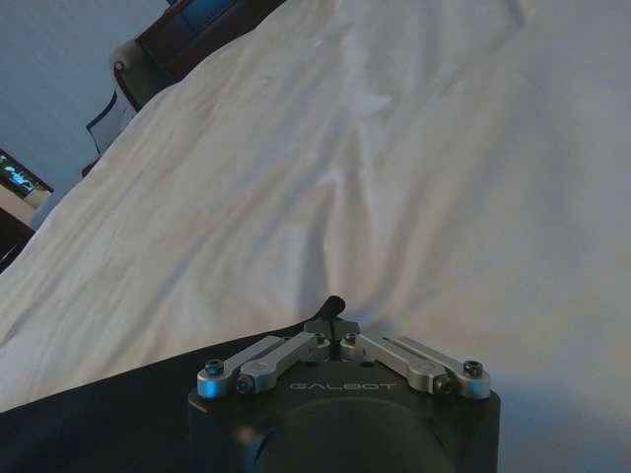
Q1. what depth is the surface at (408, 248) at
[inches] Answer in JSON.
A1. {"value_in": 8.8}

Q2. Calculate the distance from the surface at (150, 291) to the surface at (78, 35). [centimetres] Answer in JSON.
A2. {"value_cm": 372.3}

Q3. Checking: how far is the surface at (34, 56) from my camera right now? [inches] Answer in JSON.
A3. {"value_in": 128.3}

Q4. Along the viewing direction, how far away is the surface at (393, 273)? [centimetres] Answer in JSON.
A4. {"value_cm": 22.2}

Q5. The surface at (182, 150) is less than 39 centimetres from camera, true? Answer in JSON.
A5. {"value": false}

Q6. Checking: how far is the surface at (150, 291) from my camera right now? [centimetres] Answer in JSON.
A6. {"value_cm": 36.9}

